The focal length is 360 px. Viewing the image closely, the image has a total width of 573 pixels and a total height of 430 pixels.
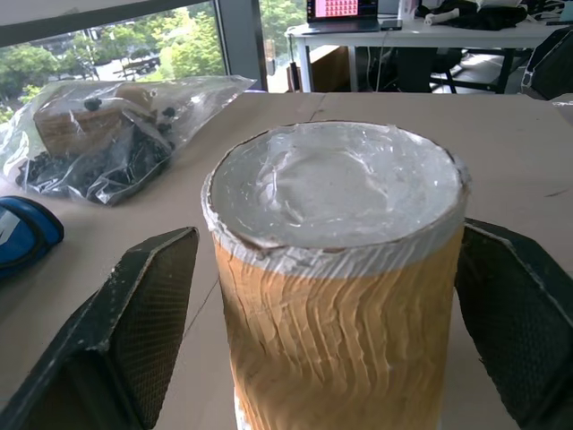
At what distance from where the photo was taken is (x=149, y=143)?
1.376 feet

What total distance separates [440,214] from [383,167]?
21mm

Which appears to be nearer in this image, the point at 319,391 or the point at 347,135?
the point at 319,391

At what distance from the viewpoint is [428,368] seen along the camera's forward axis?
0.236 ft

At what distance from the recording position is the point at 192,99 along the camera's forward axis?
527 millimetres

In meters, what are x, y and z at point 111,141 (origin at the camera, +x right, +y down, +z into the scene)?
(-0.202, -0.086, 0.407)

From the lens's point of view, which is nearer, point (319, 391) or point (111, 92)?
point (319, 391)

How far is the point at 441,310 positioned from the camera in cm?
7.0

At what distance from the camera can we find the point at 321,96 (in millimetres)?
616

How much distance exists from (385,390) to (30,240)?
1.080 ft

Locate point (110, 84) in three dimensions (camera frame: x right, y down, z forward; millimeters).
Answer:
(-236, -176, 471)

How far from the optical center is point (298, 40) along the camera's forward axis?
4.182 ft

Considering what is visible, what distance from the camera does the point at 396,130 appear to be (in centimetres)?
8.9

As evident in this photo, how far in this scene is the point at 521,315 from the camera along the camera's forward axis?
2.52 inches

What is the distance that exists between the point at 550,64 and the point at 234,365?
205 mm

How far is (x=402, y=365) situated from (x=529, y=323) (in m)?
0.024

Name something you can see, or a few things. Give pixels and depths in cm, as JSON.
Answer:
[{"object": "top cup", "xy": [336, 296], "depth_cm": 6.0}]

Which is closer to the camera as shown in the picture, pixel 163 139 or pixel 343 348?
pixel 343 348
